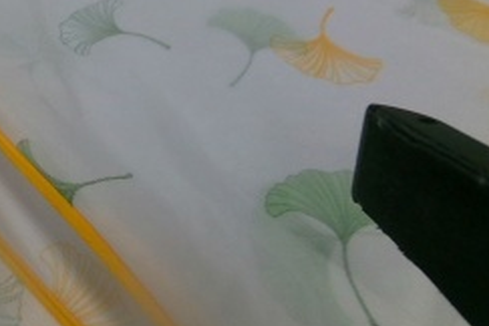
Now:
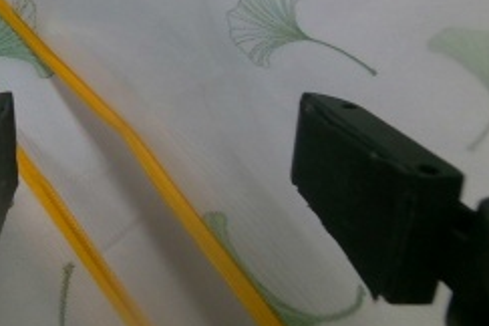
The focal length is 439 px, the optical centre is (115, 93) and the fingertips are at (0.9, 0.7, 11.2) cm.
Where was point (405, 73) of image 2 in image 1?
[190, 44]
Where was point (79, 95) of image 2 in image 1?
out of view
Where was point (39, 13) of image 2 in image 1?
out of view
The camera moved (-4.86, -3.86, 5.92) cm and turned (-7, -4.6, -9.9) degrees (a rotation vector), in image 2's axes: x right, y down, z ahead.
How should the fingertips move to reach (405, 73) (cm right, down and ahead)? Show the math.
In image 1: (190, 44)
Lens distortion: small
Without the rotation = (190, 44) rotated by (7, 4.6, 9.9) degrees = (241, 5)
Parallax in x = 241 - 405 = -164 px
Pixels from centre = 241 - 115 = 126 px
Depth = (focal length · move right - pixels from centre · move ahead) / parallax = (439 · (-4.86) - 126 · 5.92) / (-164) = (-2133.54 - 745.92) / (-164) = -2879.46 / (-164) = 17.6 cm
Right of the camera = (x - centre x) · depth / focal length = (405 - 115) · 17.6 / 439 = 11.6 cm
Down from the camera = (y - centre y) · depth / focal length = (73 - 93) · 17.6 / 439 = -0.8 cm
From the fingertips = (right, down, depth) - fingertips = (11.6, -0.8, 17.6) - (0.9, 0.7, 11.2) = (10.7, -1.5, 6.4) cm
Would the fingertips close on that exact spot? no
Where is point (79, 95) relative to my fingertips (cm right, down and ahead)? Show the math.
In image 1: out of view, so can't triangulate
Depth by eye ≈ 16.2 cm
Right of the camera = (x - centre x) · depth / focal length = (79 - 115) · 16.2 / 439 = -1.3 cm
Down from the camera = (y - centre y) · depth / focal length = (95 - 93) · 16.2 / 439 = 0.1 cm
From the fingertips = (right, down, depth) - fingertips = (-1.3, 0.1, 16.2) - (0.9, 0.7, 11.2) = (-2.2, -0.6, 5.0) cm
Would the fingertips close on that exact spot? no
